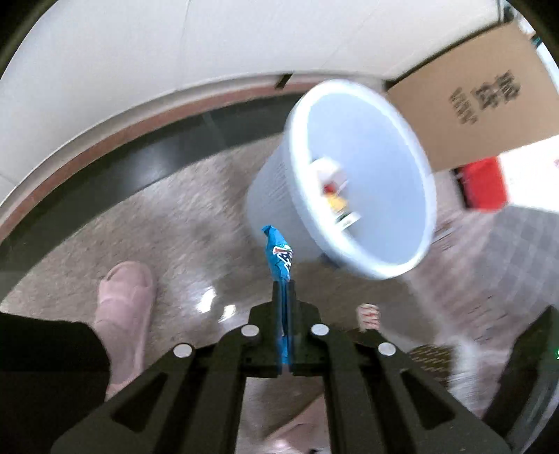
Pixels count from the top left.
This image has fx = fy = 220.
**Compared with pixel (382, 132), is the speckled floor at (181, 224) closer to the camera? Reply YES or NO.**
NO

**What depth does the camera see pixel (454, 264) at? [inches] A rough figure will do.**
32 in

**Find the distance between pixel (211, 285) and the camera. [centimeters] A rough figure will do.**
39 cm

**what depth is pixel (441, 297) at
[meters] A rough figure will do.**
0.72 m

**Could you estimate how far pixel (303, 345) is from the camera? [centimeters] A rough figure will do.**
7 cm

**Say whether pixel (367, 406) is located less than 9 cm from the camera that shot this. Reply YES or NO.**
YES

